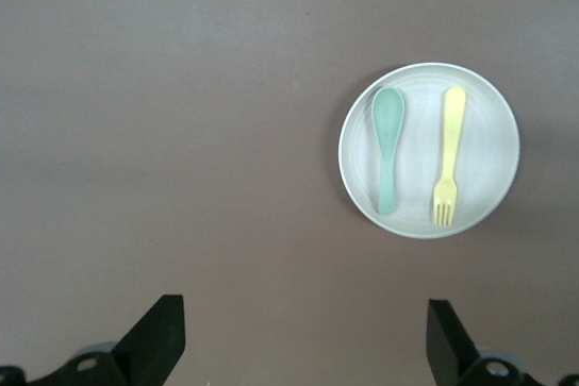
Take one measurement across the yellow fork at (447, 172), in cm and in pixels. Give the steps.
Actual size ≈ 16.6 cm
Edges: (441, 226), (458, 85)
Size in pixels = √((458 − 441)² + (226 − 85)²) = 142 px
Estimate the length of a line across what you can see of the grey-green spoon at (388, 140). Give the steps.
Actual size ≈ 14.9 cm
Edges: (388, 87), (388, 214)
Size in pixels = 214 − 87 = 127 px
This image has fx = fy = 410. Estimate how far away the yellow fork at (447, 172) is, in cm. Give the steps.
Depth = focal length × actual size / size in pixels = 410 × 16.6 / 142 = 47.9 cm
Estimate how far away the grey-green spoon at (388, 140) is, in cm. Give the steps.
Depth = focal length × actual size / size in pixels = 410 × 14.9 / 127 = 48.1 cm
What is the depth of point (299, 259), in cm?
52.1
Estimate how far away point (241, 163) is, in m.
0.50
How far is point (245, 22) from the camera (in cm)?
46.2
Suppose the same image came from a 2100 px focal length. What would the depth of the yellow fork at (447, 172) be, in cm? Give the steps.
Depth = focal length × actual size / size in pixels = 2100 × 16.6 / 142 = 245.5 cm
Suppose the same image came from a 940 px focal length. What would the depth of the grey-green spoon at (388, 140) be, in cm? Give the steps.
Depth = focal length × actual size / size in pixels = 940 × 14.9 / 127 = 110.3 cm
